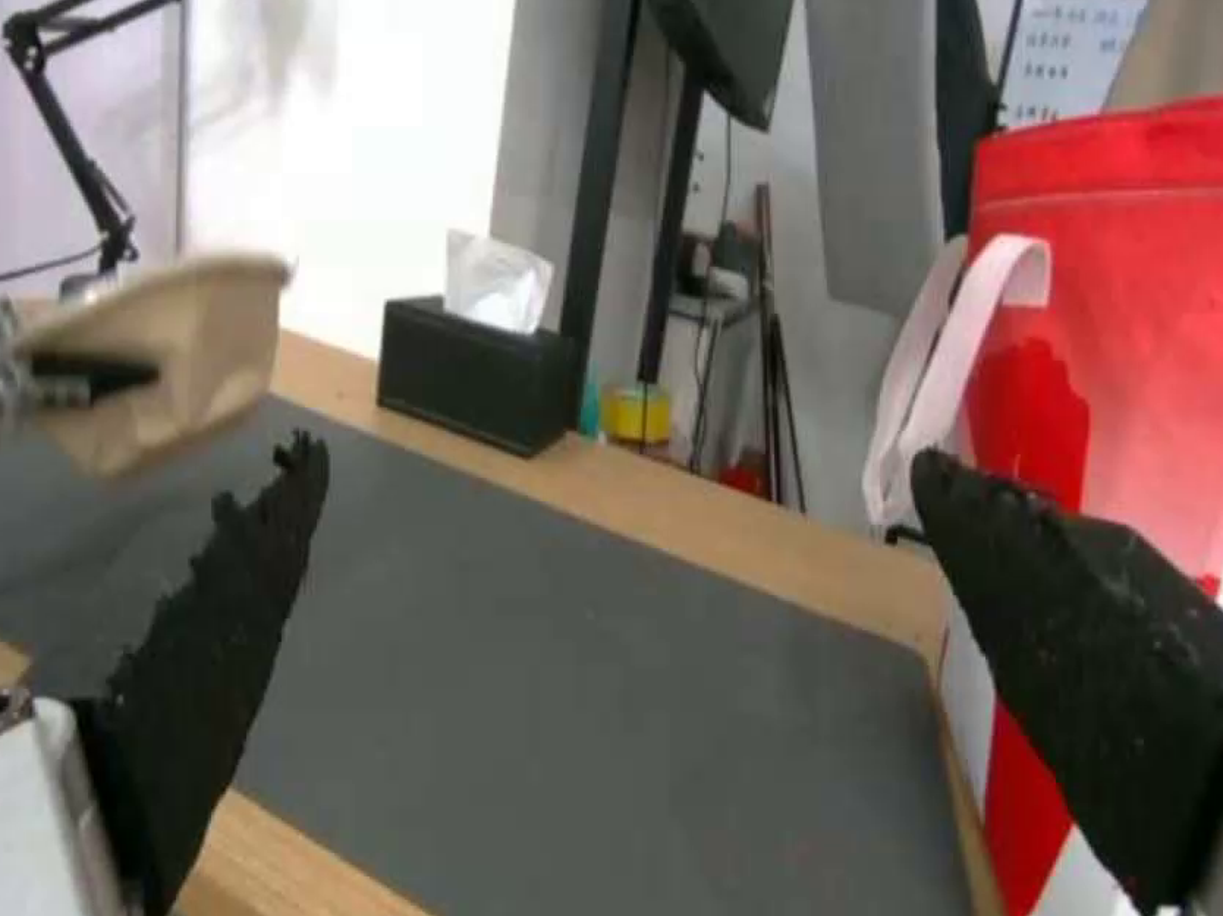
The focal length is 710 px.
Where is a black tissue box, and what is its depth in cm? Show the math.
Location: (487, 383)
Opposite edges: (381, 345), (573, 405)
Apparent size = √((573 - 381)² + (405 - 345)²) = 201 px
Actual size ≈ 23.3 cm
Depth = focal length × actual size / apparent size = 710 × 23.3 / 201 = 82.3 cm
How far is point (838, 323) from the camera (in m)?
2.948
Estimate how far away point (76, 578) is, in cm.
45.0
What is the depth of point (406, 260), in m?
1.001
